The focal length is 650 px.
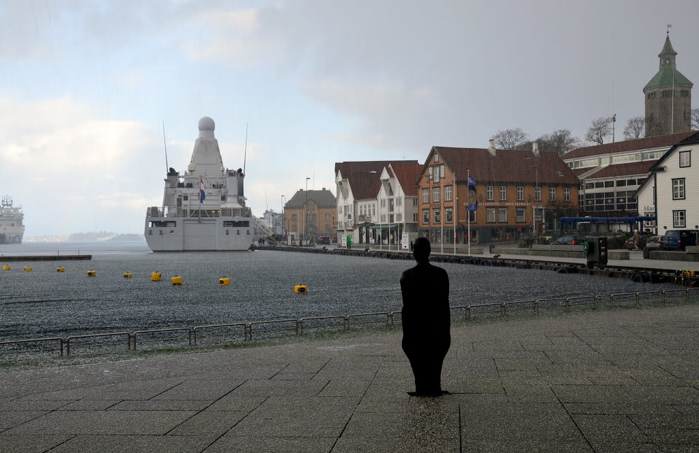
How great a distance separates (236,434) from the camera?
6383 mm

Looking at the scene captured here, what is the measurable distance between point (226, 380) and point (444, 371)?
10.2 feet

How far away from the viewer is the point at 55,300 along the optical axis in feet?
107

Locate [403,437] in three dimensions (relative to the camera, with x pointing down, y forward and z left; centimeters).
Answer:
(201, 616, -51)

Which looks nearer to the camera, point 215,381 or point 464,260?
point 215,381

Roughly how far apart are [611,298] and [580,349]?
8258mm

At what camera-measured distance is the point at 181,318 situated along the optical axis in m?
24.2

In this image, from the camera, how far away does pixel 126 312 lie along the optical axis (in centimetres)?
2705

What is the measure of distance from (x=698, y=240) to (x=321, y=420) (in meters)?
52.9

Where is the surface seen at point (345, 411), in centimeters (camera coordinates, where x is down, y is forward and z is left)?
(205, 717, 5)

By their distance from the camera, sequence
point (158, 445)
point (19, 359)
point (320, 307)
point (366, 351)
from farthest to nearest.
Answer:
point (320, 307) → point (19, 359) → point (366, 351) → point (158, 445)

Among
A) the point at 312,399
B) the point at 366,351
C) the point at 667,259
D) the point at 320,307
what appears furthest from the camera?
the point at 667,259

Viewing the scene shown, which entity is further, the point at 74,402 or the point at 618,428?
the point at 74,402

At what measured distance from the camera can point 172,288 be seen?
38938 millimetres

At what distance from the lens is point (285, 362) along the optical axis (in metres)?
10.4

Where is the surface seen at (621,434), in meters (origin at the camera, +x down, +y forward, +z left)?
(1.99, 6.19, -2.60)

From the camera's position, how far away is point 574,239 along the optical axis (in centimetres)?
5916

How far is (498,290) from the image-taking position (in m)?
32.7

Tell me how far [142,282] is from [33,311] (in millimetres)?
17192

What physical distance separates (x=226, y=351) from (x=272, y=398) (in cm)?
469

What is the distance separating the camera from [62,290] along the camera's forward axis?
38.9 meters

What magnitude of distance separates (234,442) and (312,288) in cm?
3141

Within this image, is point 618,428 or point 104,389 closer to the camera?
point 618,428
